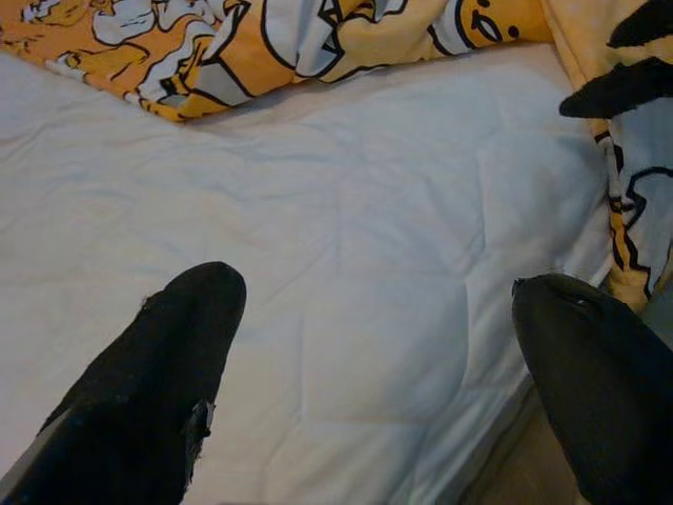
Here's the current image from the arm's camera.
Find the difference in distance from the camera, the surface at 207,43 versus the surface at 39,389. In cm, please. 18.5 centimetres
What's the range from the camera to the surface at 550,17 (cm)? 36.8 centimetres
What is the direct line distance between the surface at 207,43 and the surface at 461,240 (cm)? 39.7 centimetres
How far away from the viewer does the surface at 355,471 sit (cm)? 27.5 centimetres
